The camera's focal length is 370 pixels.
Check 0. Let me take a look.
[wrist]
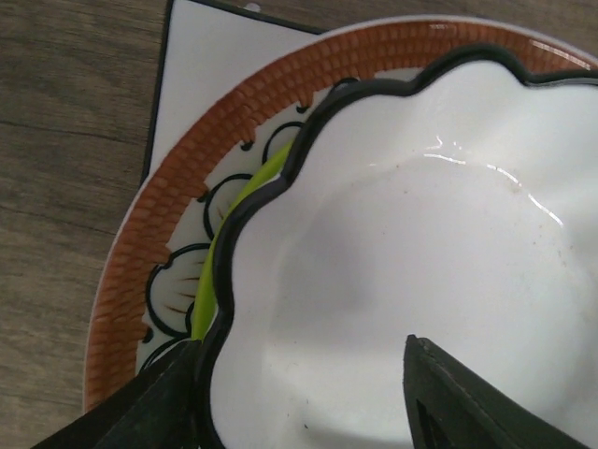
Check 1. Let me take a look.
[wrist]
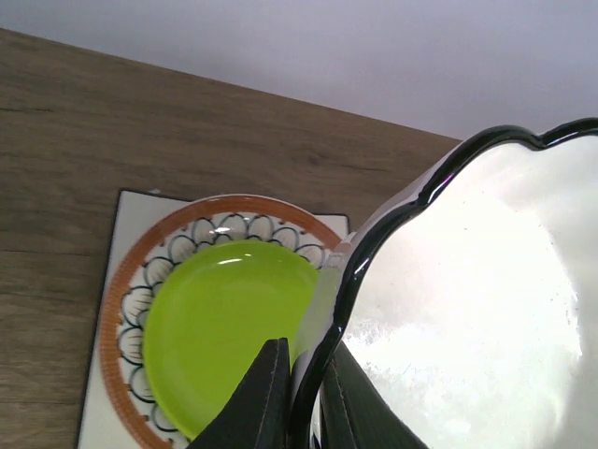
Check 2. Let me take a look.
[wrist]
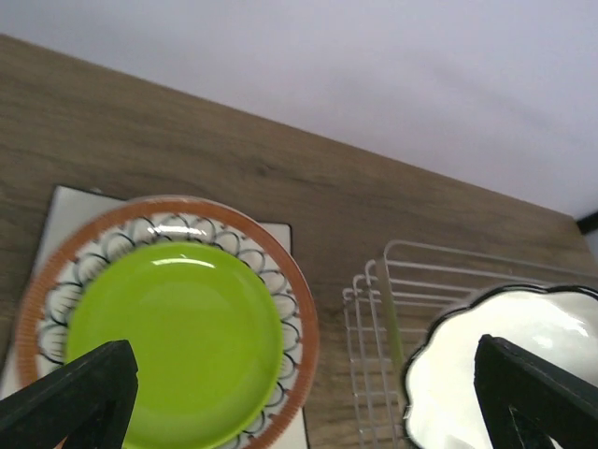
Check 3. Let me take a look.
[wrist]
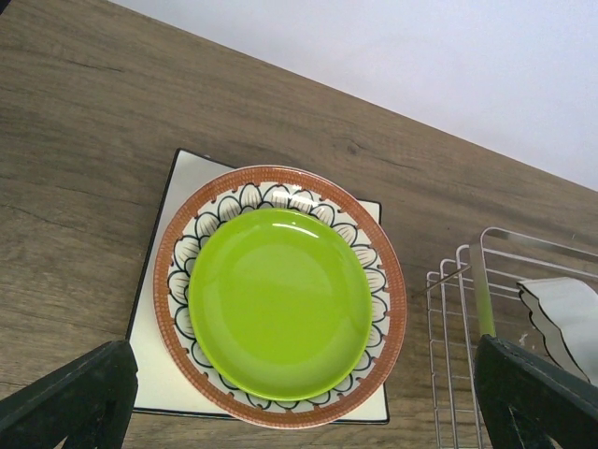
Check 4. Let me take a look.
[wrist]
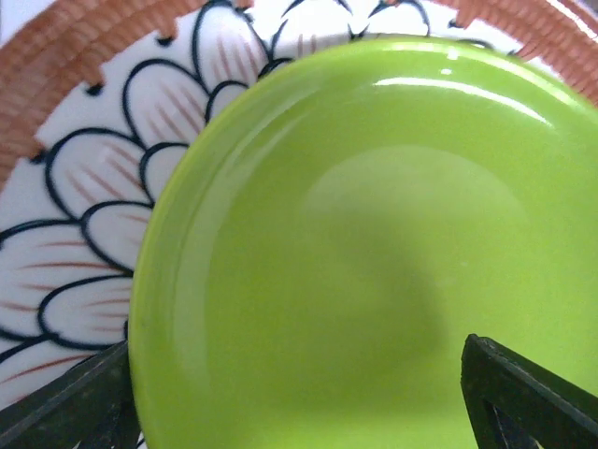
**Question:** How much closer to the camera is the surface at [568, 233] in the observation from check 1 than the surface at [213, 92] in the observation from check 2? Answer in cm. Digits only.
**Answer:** 32.2

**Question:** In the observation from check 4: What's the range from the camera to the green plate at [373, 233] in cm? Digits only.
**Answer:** 10.6

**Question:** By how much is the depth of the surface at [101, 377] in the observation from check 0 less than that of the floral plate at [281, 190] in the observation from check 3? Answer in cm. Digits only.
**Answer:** 23.7

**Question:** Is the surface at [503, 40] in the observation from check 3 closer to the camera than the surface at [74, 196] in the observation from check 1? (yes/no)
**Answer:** No.

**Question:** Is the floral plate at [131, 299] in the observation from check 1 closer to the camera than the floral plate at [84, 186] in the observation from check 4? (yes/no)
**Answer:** No.

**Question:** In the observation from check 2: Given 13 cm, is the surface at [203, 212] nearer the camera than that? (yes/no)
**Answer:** No.

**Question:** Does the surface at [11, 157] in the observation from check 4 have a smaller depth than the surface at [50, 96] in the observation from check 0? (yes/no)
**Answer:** Yes.

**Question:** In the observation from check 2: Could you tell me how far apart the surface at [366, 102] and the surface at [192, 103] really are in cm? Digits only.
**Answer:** 22.0

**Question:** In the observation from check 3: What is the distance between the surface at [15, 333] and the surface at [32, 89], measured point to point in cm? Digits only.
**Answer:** 21.6

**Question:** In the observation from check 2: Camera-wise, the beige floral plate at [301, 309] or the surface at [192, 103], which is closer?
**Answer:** beige floral plate at [301, 309]

